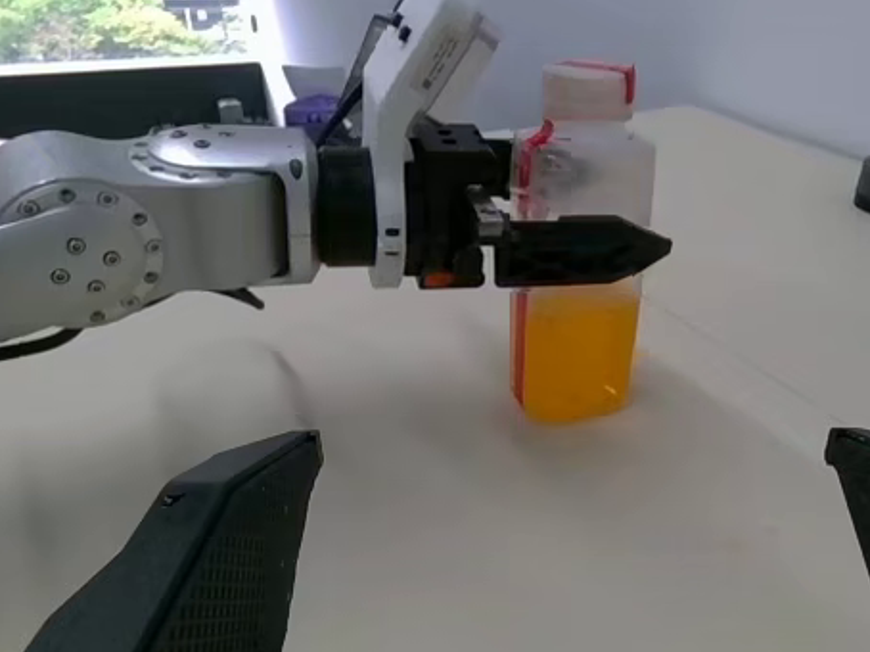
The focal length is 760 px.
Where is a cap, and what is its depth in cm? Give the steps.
Position in the image: (583, 91)
Edges: (543, 91), (635, 91)
Span in the image = 635 − 543 = 92 px
Actual span ≈ 3.6 cm
Distance = focal length × actual span ÷ span in the image = 760 × 3.6 ÷ 92 = 29.7 cm
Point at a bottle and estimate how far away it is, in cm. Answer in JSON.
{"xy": [583, 163], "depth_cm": 29.4}
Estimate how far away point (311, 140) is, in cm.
29.5
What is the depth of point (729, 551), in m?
0.294
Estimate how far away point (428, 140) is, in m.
0.291
